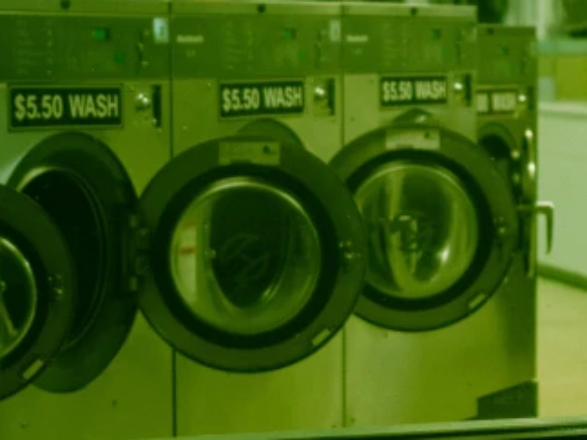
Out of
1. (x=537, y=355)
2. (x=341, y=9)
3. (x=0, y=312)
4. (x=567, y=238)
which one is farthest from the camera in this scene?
(x=567, y=238)

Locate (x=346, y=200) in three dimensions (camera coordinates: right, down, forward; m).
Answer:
(0.13, -0.05, 4.06)

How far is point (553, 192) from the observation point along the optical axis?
346 inches

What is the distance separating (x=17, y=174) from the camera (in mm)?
3782

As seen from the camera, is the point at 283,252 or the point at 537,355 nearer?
the point at 283,252

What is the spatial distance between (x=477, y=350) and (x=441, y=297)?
33 centimetres

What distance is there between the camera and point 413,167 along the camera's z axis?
15.2 ft

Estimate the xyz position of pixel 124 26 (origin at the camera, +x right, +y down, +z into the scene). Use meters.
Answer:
(-0.39, -0.45, 3.91)

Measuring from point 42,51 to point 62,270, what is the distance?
525mm

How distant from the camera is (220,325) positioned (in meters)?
3.95

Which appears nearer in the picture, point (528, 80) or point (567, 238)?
point (528, 80)

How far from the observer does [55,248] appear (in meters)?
3.56

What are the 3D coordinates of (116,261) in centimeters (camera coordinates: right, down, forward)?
(-41, 10, 389)

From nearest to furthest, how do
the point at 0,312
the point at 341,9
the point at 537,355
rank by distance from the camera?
the point at 0,312 → the point at 341,9 → the point at 537,355

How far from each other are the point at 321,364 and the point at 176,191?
2.48 feet

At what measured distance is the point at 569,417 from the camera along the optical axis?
9.84ft

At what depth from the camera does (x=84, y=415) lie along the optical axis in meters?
3.91

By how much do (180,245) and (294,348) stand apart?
0.37m

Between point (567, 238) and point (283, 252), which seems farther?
point (567, 238)

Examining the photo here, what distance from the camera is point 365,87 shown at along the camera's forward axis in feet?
14.9

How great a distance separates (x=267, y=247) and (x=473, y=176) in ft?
3.09

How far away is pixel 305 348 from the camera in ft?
13.2

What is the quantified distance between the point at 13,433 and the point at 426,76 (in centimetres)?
167
